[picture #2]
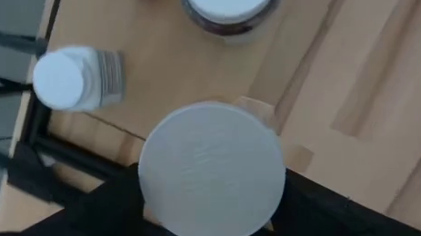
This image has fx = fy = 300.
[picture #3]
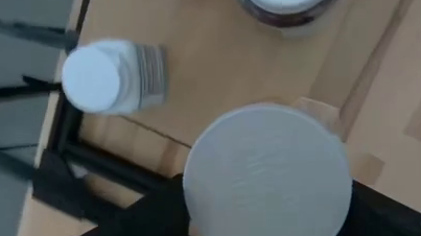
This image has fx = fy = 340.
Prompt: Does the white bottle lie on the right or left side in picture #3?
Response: Left.

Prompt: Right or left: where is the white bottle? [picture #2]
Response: Left.

